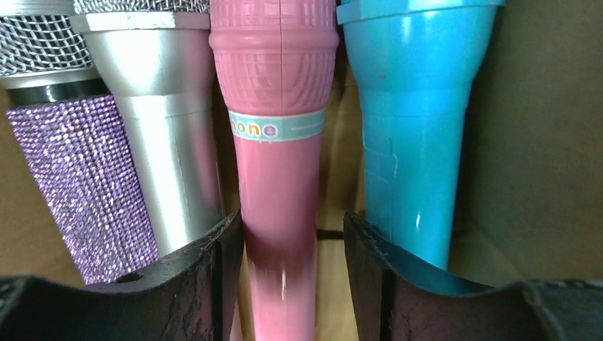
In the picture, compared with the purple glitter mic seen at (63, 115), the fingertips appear lower.
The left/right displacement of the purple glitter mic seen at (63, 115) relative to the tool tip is 8.7 cm to the left.
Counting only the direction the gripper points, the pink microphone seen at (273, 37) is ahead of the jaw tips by 0.9 cm.
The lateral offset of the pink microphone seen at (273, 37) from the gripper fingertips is 0.4 cm to the left.
